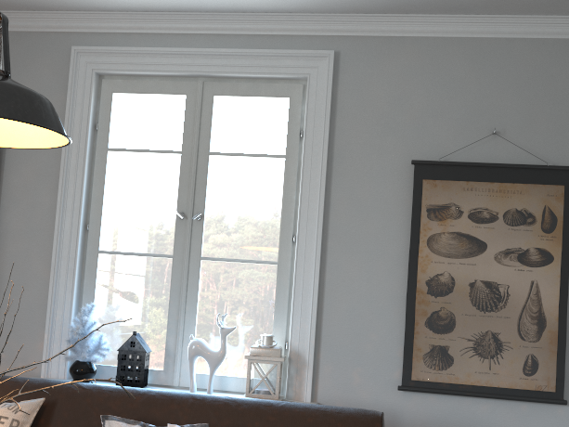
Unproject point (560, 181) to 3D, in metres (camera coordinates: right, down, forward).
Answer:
(1.33, -0.15, 3.97)

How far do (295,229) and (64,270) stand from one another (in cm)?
125

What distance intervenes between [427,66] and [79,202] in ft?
6.42

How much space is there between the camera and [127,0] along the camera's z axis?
13.9 ft

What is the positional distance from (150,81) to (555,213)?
221 cm

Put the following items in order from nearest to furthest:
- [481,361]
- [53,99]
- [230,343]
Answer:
1. [481,361]
2. [230,343]
3. [53,99]

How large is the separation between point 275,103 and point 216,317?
1.17m

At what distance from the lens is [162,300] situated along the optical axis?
432 cm

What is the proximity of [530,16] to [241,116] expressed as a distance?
1.53 meters

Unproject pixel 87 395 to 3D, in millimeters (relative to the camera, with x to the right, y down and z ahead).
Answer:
(-881, 817, 3665)

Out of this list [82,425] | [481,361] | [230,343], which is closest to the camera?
[82,425]

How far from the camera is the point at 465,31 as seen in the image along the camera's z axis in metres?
4.15

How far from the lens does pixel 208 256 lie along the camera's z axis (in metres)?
4.31

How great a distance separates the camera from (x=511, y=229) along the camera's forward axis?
3.98 metres

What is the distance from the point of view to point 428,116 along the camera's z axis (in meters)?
4.16

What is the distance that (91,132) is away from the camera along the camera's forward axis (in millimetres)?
4475

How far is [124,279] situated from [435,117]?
6.00 feet

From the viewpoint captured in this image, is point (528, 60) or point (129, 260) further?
point (129, 260)

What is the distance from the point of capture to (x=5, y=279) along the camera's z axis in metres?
4.44

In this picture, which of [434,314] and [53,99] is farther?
[53,99]

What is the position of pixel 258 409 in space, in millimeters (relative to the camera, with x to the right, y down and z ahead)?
(-112, 849, 3535)

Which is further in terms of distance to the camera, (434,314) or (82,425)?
(434,314)

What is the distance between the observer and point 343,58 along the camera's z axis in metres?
4.26
